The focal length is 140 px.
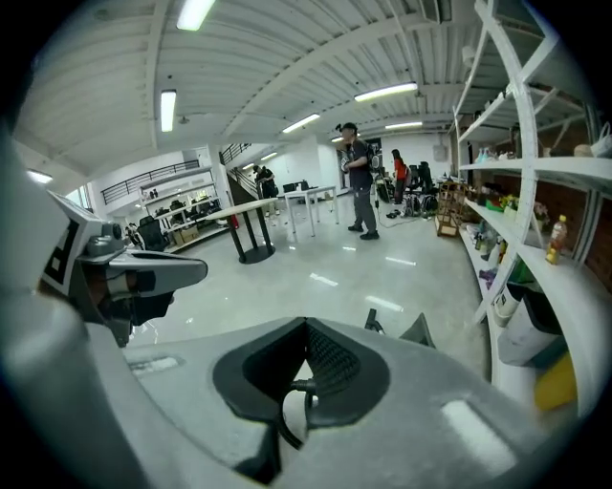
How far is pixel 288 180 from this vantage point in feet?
19.239

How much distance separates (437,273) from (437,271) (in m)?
0.033

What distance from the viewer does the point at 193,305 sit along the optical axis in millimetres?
1231

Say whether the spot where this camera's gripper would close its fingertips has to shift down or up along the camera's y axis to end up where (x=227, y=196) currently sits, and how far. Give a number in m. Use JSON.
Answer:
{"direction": "up", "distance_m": 1.518}

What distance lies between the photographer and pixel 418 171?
13.192 ft

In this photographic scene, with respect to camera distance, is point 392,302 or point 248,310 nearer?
point 392,302

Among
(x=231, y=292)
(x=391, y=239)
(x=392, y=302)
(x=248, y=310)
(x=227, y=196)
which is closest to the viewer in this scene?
(x=392, y=302)

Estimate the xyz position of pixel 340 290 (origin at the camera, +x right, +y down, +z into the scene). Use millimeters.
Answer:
(281, 381, 1181)

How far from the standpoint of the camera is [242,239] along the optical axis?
113.86 inches

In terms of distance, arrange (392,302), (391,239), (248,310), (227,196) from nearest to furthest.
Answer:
(392,302) < (248,310) < (391,239) < (227,196)

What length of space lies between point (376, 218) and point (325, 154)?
4008mm

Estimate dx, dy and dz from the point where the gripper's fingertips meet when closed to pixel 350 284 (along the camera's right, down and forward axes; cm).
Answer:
(38.6, 28.5, 112.5)

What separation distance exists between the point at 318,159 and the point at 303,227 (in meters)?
3.654

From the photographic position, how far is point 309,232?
2629 millimetres

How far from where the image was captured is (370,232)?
6.391 ft

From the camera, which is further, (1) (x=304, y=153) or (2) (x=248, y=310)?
(1) (x=304, y=153)

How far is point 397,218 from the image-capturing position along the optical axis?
8.619 feet

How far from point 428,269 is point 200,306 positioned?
231.4 cm

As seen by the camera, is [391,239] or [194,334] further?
[391,239]

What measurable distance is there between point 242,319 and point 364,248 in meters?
1.551

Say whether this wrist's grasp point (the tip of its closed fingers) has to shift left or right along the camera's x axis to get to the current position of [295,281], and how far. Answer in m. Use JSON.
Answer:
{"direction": "left", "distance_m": 0.119}

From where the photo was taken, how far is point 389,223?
244.0 centimetres

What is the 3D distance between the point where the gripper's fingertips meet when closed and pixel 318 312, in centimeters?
101.1

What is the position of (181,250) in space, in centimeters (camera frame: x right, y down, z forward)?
(-326.3, 12.0, 303.3)

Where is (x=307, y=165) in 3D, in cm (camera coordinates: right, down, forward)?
(-1.2, -319.3, 529.8)

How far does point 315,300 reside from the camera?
3.716 feet

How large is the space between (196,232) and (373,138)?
7028 millimetres
